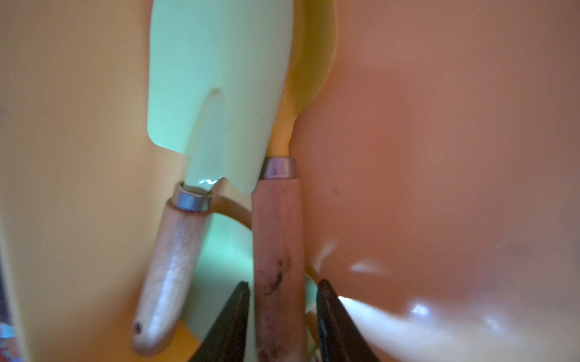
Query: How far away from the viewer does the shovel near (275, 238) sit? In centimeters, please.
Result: 8.0
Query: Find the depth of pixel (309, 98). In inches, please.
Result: 3.1
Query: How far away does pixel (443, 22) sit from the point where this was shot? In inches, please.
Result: 2.4
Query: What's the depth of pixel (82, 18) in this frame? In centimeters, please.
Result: 7.4
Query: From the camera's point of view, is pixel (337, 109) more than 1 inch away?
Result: Yes
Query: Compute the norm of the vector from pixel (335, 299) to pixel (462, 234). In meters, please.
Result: 0.051
